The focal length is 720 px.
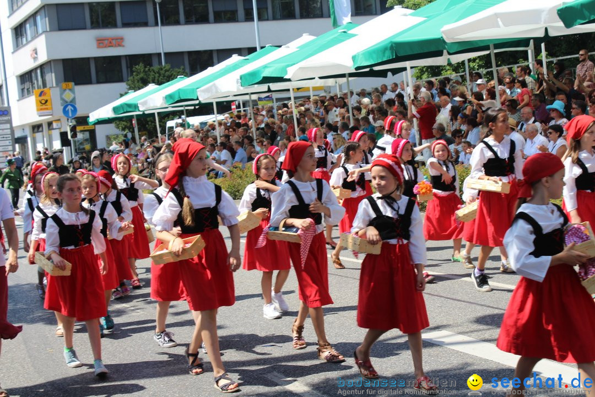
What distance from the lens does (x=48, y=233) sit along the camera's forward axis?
247 inches

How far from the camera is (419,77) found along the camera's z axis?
3334 cm

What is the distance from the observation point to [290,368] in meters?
6.00

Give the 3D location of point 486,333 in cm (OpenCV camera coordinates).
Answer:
(171, 122, 645)

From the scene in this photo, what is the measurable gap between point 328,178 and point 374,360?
22.9ft

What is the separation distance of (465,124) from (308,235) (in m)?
11.3

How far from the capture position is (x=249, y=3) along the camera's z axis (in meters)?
54.4

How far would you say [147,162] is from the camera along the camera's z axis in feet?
95.0

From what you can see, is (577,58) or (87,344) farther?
(577,58)

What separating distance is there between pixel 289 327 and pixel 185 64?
4888 cm

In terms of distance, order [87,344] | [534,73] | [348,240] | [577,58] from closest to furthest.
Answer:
1. [348,240]
2. [87,344]
3. [534,73]
4. [577,58]

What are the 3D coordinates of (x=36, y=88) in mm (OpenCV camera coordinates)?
(-21023, -8839, 57531)

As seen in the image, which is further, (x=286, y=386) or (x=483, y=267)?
(x=483, y=267)

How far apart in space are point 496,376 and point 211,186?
263 cm

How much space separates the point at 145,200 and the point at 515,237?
3893 mm

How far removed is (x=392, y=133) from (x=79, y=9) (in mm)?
46846

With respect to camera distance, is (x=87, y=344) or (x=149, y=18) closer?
(x=87, y=344)

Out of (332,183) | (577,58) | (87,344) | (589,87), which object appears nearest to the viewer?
(87,344)

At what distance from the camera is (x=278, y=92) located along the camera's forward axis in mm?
28141

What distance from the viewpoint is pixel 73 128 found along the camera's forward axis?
29.0m

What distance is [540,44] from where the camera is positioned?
81.5ft

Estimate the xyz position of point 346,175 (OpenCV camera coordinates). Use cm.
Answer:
(70, -33, 1022)

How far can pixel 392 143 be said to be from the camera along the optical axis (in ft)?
27.9
